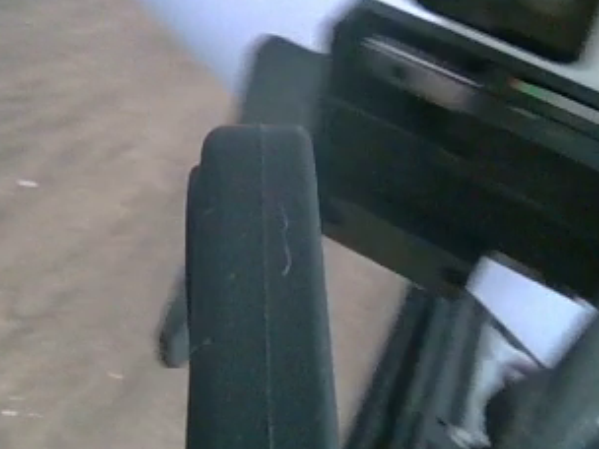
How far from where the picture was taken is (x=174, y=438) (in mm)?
429

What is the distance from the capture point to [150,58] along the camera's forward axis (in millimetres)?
669

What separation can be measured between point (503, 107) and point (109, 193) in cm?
38.5

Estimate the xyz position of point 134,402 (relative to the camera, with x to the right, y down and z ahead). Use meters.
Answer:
(-0.092, 0.100, 0.426)

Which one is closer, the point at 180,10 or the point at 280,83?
the point at 280,83

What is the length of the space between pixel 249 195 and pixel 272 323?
1.6cm

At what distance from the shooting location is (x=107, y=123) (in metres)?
0.57

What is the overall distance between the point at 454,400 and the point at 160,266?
28.3 centimetres

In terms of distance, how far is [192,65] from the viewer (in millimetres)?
708

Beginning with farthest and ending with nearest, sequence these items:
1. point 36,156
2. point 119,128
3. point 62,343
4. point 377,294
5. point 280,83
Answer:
point 377,294
point 119,128
point 36,156
point 62,343
point 280,83

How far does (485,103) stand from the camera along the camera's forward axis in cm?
17.9

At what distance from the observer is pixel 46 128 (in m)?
0.52

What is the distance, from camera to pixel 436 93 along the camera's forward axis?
18.5 cm

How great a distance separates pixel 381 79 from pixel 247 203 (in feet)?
0.39

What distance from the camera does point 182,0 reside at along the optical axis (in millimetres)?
757

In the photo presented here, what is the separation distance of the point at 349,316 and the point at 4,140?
0.975 feet

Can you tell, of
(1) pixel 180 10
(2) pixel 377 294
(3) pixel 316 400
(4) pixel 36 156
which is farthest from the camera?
(1) pixel 180 10

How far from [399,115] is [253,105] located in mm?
36

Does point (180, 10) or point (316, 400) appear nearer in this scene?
point (316, 400)

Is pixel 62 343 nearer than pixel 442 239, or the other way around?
pixel 442 239

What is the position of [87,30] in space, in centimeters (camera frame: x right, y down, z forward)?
(-17.4, -15.9, 62.8)

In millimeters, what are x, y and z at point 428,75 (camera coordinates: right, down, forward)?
(30, -35, 186)

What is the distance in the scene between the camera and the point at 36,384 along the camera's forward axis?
0.39m
